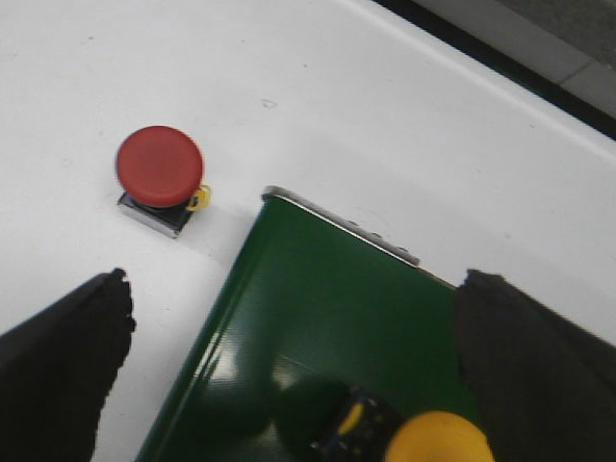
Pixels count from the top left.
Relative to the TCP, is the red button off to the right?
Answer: no
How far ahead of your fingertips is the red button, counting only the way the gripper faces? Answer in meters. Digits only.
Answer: 0.124
